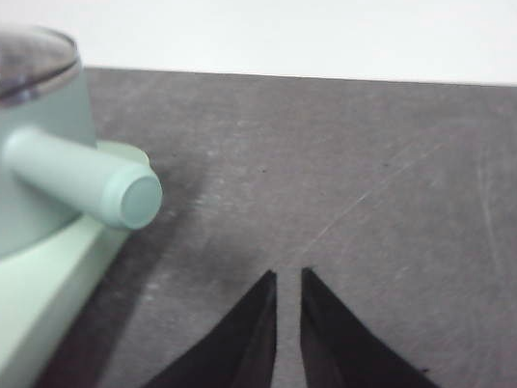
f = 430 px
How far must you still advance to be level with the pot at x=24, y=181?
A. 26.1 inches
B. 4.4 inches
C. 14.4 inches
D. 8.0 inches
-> B
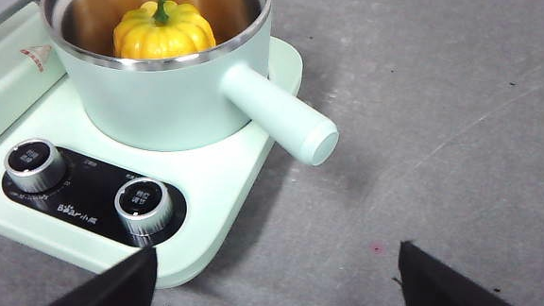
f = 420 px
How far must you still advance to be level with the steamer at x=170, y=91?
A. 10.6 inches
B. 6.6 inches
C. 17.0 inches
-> B
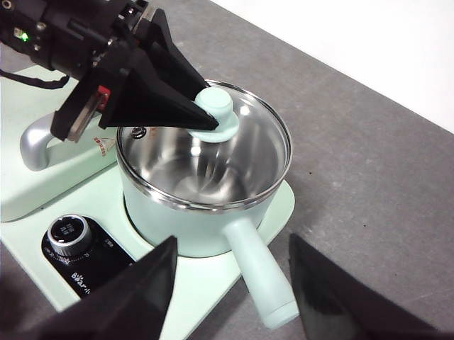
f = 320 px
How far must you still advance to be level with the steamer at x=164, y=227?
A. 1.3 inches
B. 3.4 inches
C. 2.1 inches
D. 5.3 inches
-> D
